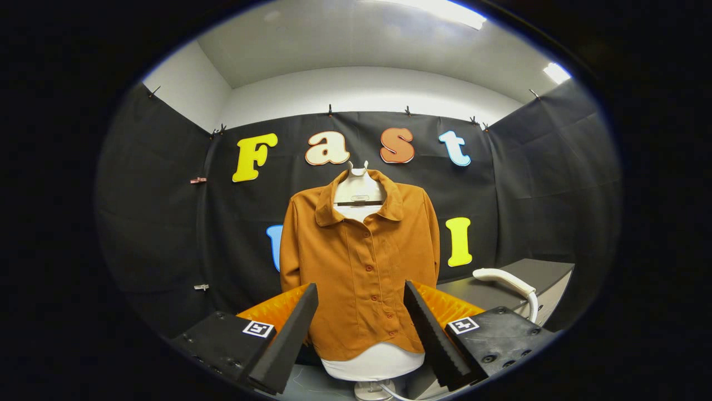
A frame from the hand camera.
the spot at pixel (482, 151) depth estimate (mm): 1018
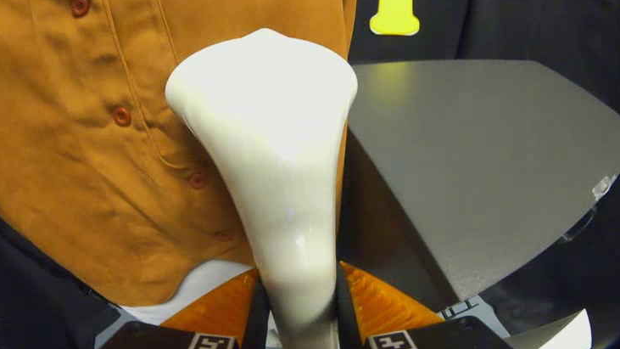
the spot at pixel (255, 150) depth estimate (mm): 112
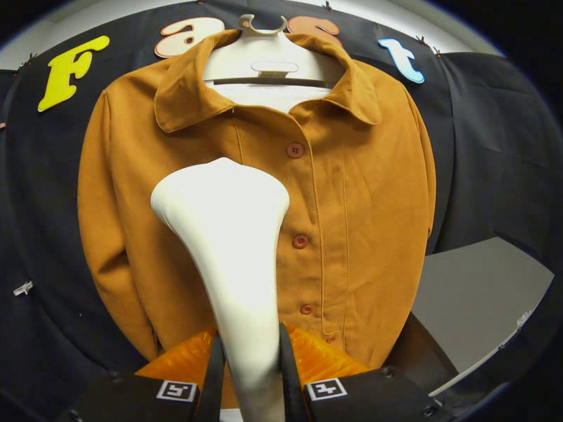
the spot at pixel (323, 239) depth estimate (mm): 240
